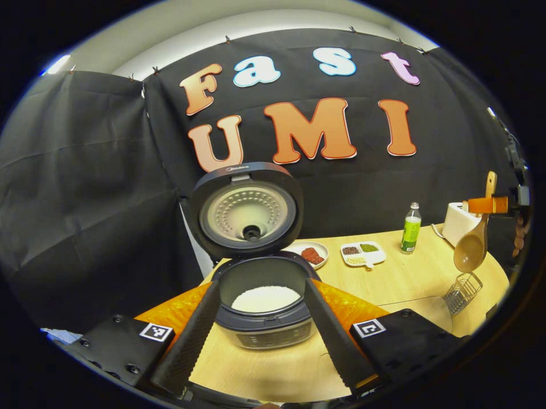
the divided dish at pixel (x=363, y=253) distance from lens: 24.1 inches.
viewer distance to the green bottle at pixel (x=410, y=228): 19.8 inches.
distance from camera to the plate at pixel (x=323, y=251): 26.6 inches.
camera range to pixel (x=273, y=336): 9.2 inches.
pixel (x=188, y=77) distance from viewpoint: 28.5 inches.
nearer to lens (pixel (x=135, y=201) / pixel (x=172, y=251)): Pixel (x=135, y=201).
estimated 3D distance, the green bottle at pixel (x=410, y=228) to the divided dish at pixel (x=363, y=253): 8.4 inches.
